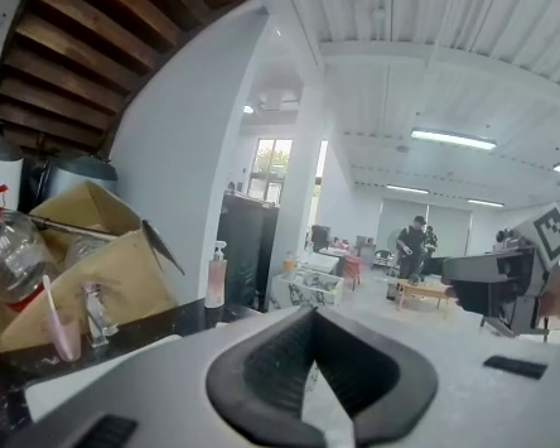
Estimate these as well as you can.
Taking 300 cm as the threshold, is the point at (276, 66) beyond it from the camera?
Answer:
no
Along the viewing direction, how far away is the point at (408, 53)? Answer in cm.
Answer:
roughly 103.4 cm
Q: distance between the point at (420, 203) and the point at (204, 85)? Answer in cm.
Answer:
roughly 463.4 cm
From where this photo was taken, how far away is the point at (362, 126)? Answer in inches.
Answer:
roughly 111.3 in
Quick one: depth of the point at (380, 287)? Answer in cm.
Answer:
roughly 369.9 cm
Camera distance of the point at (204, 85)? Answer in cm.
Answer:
roughly 113.0 cm
